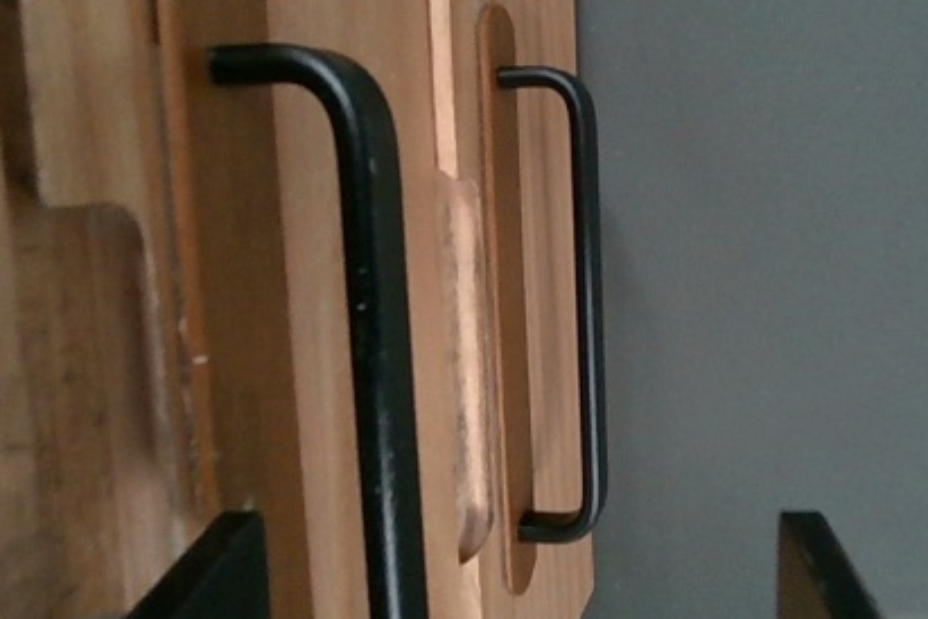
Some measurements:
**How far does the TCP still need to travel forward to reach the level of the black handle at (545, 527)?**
5.8 inches

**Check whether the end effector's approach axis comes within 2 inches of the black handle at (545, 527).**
no

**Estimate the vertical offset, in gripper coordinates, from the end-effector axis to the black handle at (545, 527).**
2.9 inches down

